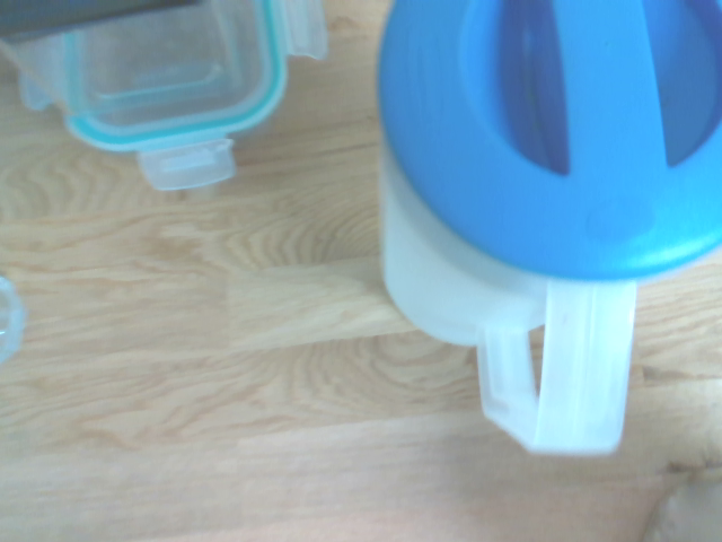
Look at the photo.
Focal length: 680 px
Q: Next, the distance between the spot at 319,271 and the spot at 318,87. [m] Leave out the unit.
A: 0.125
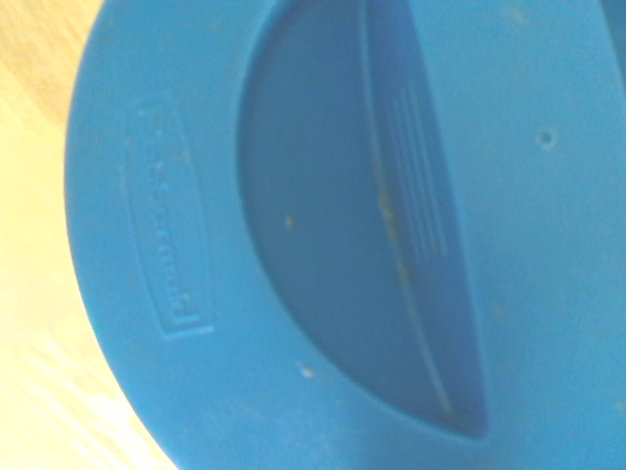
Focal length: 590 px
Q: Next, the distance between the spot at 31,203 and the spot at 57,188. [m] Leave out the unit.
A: 0.015
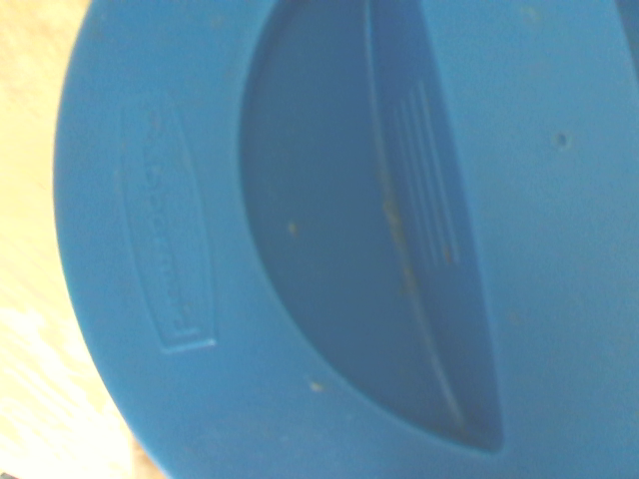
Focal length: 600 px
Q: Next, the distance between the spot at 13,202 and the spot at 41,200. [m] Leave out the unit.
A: 0.014
